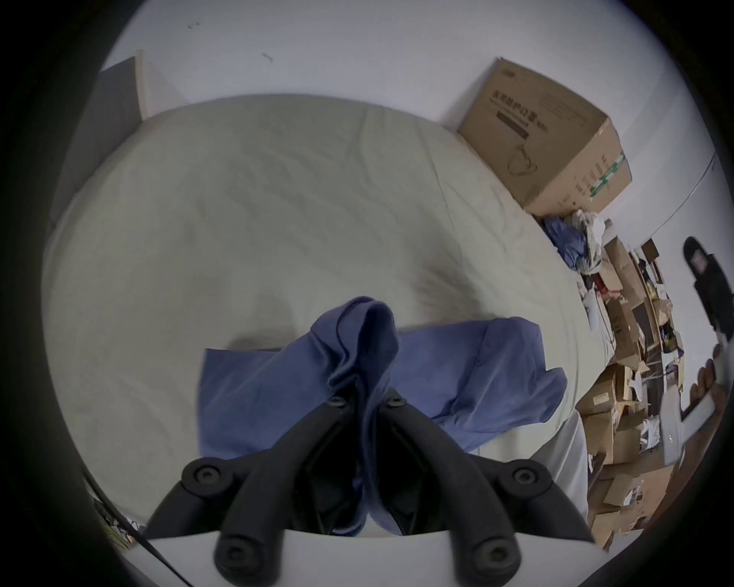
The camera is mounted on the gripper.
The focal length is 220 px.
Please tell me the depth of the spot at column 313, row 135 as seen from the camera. 16 in
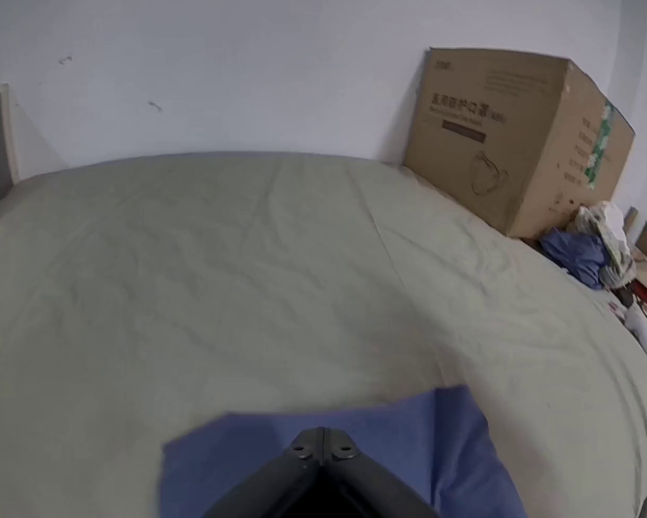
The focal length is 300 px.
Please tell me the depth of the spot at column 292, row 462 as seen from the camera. 3 in
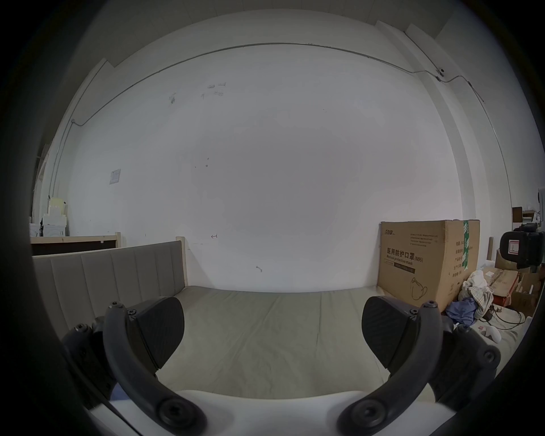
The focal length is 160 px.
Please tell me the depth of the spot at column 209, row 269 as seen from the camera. 44 in
